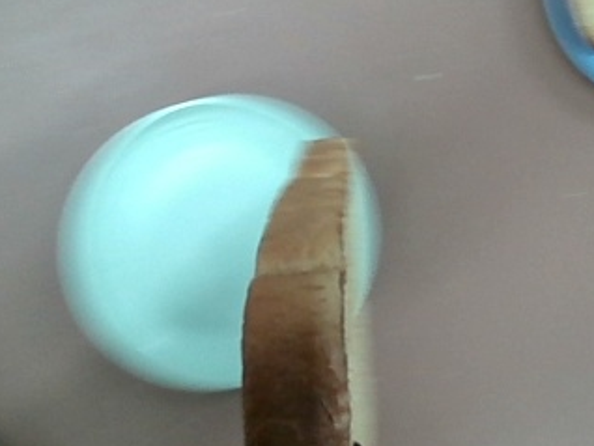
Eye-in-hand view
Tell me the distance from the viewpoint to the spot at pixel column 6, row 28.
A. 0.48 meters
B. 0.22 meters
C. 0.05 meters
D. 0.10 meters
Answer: A.
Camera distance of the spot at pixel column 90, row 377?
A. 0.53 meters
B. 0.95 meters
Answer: A.
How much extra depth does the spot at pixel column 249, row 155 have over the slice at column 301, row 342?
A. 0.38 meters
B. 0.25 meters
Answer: A.
